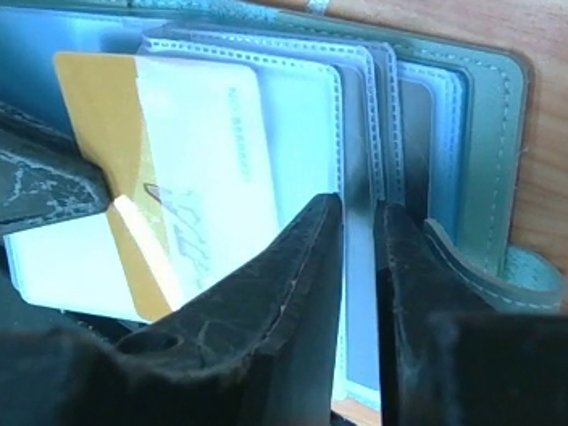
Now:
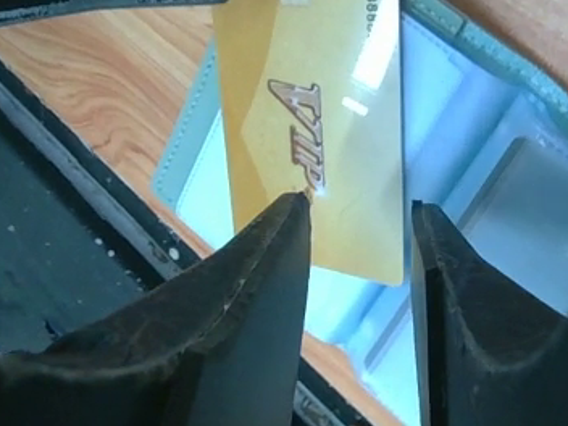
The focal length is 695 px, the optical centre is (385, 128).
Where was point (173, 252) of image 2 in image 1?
hidden
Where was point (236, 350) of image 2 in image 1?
on the gripper
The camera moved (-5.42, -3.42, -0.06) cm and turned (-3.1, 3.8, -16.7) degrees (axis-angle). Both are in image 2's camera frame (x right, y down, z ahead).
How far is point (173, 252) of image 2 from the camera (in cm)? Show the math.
In image 1: hidden, so can't triangulate
Depth by eye ≈ 26.5 cm
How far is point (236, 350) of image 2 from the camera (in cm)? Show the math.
In image 1: it moves with the camera, so can't triangulate
Depth by eye ≈ 8.2 cm
